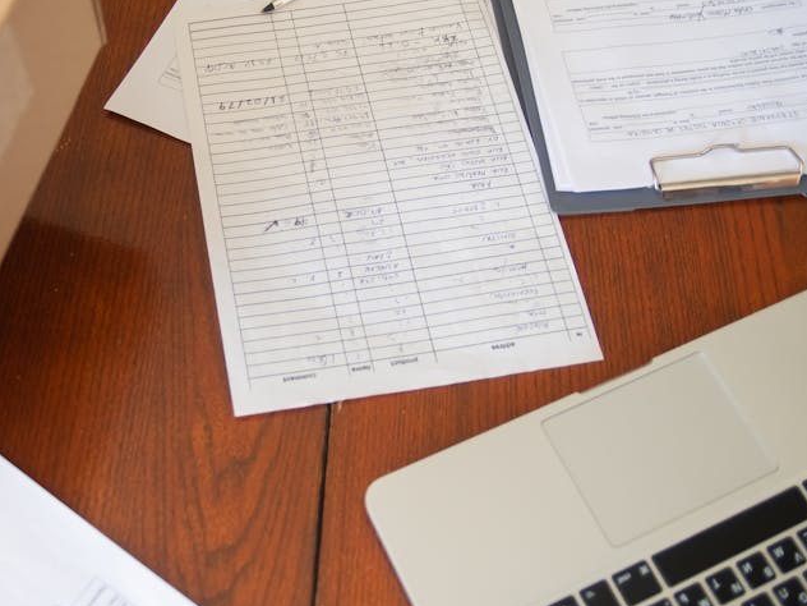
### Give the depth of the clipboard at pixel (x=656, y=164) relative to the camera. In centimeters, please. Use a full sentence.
The clipboard at pixel (x=656, y=164) lies at roughly 72.9cm from the camera.

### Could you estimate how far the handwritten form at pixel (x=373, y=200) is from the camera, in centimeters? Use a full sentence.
Along the camera's viewing axis, the handwritten form at pixel (x=373, y=200) is 72.6cm out.

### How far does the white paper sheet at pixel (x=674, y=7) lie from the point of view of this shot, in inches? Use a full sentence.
Measured from the camera, the white paper sheet at pixel (x=674, y=7) is 31.1in away.

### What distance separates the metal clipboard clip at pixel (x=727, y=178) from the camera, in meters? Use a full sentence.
The estimated depth of the metal clipboard clip at pixel (x=727, y=178) from the camera is 0.723m.

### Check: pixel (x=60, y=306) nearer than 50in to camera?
Yes

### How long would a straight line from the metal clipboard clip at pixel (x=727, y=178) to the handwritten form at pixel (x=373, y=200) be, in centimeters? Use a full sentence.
The straight-line distance between the metal clipboard clip at pixel (x=727, y=178) and the handwritten form at pixel (x=373, y=200) is 21.8cm.

